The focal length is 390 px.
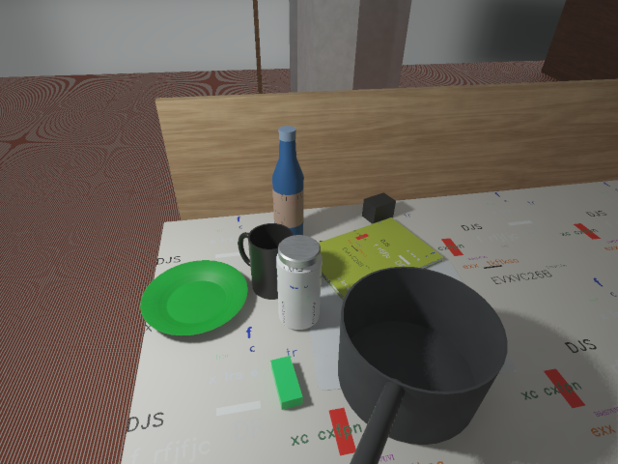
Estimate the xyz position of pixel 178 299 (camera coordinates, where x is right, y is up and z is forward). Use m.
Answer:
(-0.221, -0.114, 0.654)

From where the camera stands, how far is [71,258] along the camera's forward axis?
1.822m

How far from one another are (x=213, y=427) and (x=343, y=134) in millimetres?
823

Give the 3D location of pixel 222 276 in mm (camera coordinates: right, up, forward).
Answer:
(-154, -80, 691)

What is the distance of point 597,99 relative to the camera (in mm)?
1183

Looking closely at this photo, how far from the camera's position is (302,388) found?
0.531 m

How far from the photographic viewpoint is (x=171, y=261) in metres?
0.738

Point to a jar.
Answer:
(298, 281)

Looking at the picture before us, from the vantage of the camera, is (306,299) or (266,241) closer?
(306,299)

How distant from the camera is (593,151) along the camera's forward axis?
1.301 meters

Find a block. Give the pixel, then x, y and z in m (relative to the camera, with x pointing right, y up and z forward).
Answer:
(286,382), at (-0.030, -0.201, 0.518)

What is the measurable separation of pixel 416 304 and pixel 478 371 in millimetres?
123

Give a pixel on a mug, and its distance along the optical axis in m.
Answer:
(264,257), 0.608 m

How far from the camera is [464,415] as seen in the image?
446mm

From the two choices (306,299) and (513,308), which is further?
(513,308)

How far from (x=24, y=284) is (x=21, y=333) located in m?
0.301

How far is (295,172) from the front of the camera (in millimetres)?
706

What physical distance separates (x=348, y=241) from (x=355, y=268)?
0.270ft

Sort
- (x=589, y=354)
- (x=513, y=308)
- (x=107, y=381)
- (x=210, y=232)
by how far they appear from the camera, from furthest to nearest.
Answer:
(x=107, y=381), (x=210, y=232), (x=513, y=308), (x=589, y=354)

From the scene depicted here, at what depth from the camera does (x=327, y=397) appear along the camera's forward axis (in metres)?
0.520
